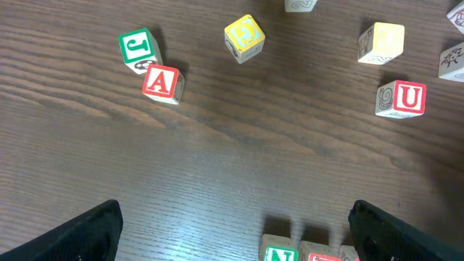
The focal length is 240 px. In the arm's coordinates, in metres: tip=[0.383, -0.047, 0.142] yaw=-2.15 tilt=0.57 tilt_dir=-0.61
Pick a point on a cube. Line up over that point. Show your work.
Cube: pixel (161, 82)
Spot straight below the gripper: (228, 179)
Error right in the picture ≈ -0.066 m
Error up in the picture ≈ 0.092 m
Picture right, in the arm's axes = (cos(yaw), sin(yaw)) = (cos(-2.15), sin(-2.15)) = (-0.547, -0.837)
Picture up, in the arm's axes = (-sin(yaw), cos(yaw)) = (0.837, -0.547)
Move = error right * picture right + error up * picture up = -0.066 * (-0.547, -0.837) + 0.092 * (0.837, -0.547) = (0.113, 0.005) m
Goal = tip + move = (0.383, -0.047) + (0.113, 0.005) = (0.496, -0.042) m
Length of the move = sqrt(0.113^2 + 0.005^2) = 0.113 m
Lined up already (within 0.02 m)? 0.113 >= 0.02, so no
